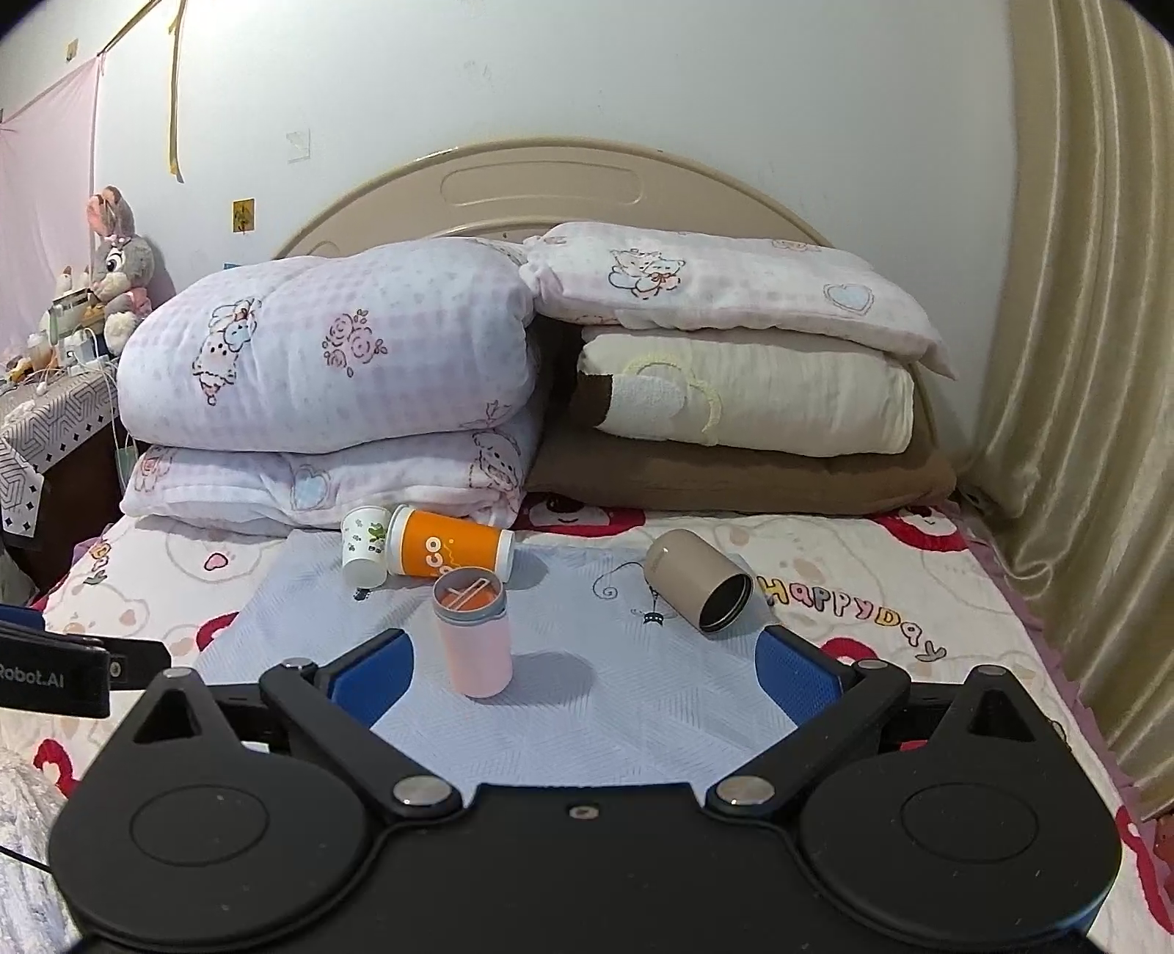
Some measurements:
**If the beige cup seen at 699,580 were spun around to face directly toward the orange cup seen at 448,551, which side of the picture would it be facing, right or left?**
left

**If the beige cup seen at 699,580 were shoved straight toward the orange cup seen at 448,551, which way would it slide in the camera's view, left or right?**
left

